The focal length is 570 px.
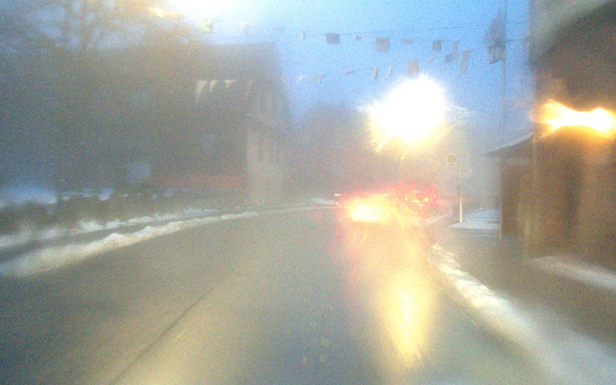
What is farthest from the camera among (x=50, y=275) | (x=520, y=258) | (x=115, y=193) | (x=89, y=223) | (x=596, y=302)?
(x=115, y=193)

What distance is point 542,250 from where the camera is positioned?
1244 cm

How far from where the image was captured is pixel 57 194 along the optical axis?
1692cm

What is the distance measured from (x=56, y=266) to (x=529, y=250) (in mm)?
9813

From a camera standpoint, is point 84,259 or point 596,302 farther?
point 84,259

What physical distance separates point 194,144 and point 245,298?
2610 cm

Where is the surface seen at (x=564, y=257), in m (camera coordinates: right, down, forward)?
(5.56, 1.35, 12.31)

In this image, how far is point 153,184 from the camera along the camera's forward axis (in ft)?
73.5

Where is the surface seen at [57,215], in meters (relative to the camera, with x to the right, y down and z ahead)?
(-6.32, 0.55, 14.47)

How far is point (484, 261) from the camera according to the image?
12.1 metres

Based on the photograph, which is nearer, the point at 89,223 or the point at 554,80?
the point at 554,80

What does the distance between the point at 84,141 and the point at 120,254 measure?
529 inches

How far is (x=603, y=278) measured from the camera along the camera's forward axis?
9422 mm

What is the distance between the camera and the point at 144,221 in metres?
18.8

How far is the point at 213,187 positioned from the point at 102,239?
65.9ft

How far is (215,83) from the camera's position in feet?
65.8

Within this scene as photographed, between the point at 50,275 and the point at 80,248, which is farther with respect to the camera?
the point at 80,248

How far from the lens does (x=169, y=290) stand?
26.4ft

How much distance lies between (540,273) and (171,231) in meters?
9.82

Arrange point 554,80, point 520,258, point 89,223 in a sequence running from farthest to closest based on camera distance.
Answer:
point 89,223 → point 554,80 → point 520,258

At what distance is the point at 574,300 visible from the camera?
769 centimetres

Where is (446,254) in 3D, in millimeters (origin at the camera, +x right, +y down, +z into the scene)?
(3075, 1321, 12626)

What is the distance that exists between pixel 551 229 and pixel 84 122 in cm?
1815
